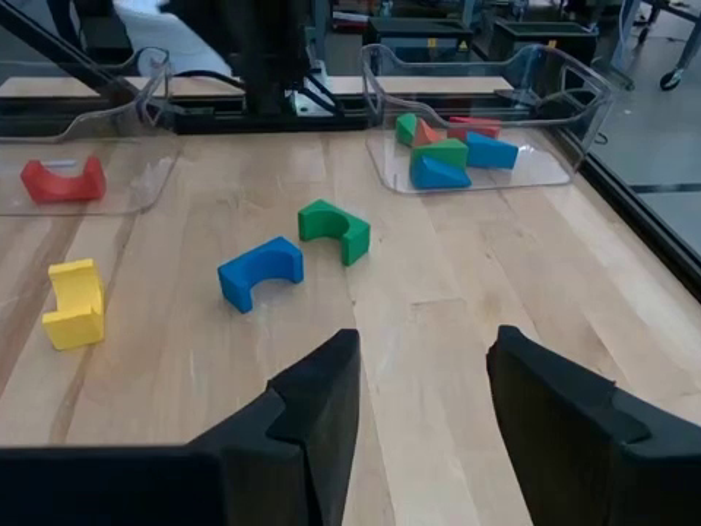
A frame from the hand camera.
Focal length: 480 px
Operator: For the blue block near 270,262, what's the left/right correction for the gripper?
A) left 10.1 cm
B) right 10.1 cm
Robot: A
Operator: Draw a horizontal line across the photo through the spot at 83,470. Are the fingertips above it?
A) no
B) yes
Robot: B
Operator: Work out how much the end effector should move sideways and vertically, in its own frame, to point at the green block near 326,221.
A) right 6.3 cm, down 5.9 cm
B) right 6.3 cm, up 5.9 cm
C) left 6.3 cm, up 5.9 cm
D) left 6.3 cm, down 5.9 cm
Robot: D
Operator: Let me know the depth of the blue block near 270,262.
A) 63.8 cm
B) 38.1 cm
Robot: B
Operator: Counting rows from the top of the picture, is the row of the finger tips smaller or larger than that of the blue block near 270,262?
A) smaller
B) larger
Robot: B
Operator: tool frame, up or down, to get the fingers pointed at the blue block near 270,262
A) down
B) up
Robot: A
